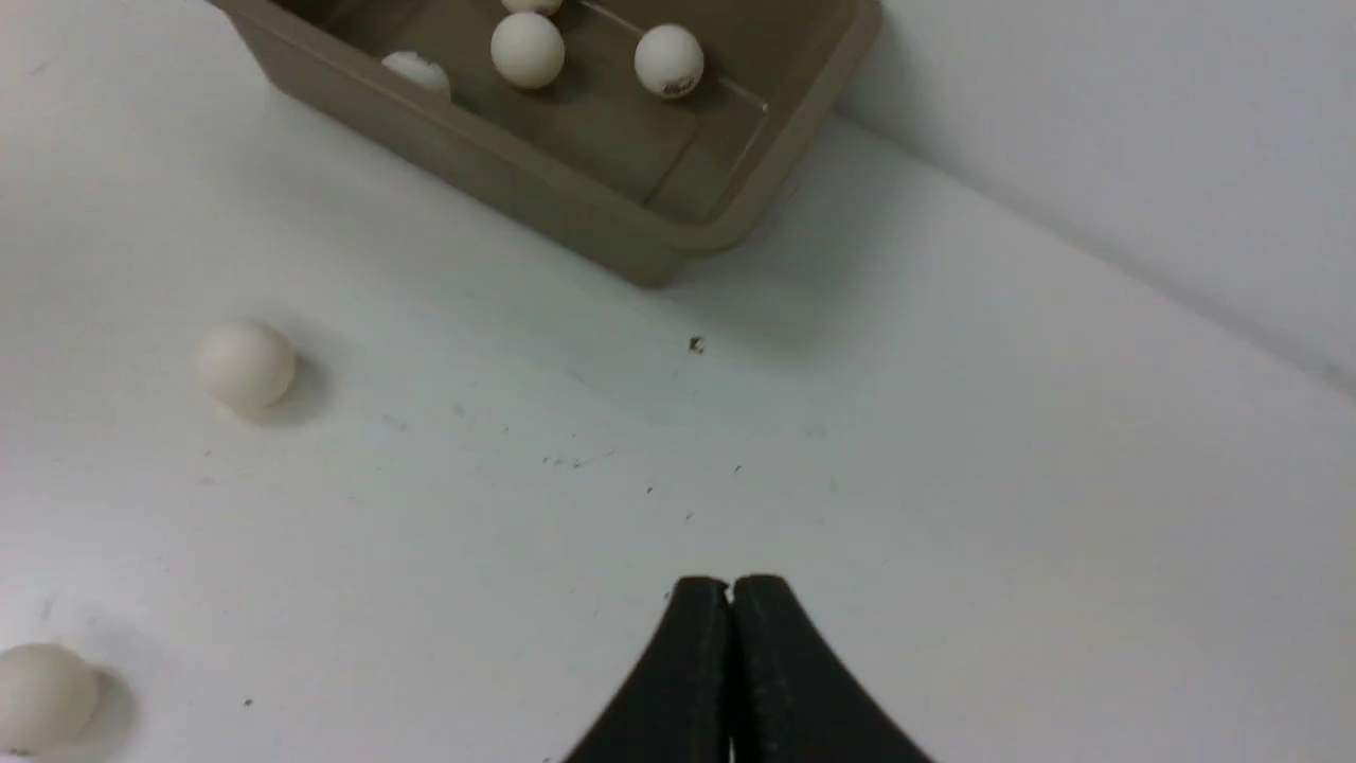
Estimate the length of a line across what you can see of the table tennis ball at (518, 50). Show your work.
Actual span ≈ 4.0 cm
Opposite edges: (491, 50), (565, 50)
Span in pixels = 565 - 491 = 74 px
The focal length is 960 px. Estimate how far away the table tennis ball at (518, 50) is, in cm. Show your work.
Distance from the camera = focal length · actual span / span in pixels = 960 · 4.0 / 74 = 51.9 cm
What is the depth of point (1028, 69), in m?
0.53
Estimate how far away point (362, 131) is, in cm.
51.5
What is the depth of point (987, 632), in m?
0.47
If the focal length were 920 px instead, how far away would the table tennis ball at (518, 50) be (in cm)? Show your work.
Distance from the camera = focal length · actual span / span in pixels = 920 · 4.0 / 74 = 49.7 cm
